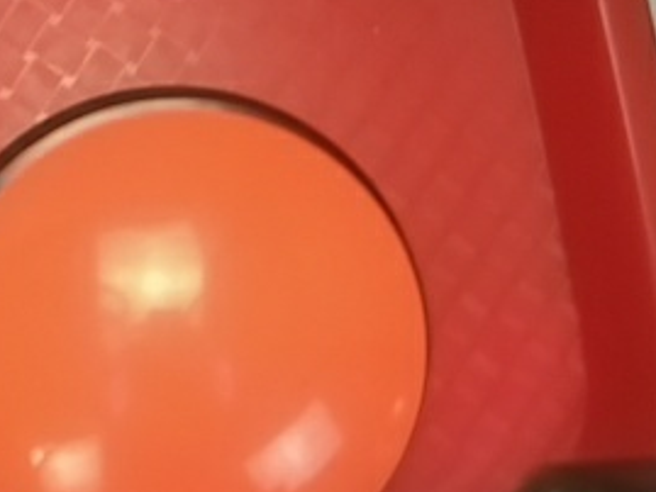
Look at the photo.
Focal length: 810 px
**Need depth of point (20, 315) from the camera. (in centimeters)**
10.6 cm

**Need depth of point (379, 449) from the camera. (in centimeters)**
11.5 cm

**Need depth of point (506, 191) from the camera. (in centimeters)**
15.7 cm

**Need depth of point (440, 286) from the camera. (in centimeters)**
15.3 cm

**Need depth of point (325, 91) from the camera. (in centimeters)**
15.1 cm

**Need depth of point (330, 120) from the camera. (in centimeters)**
15.1 cm

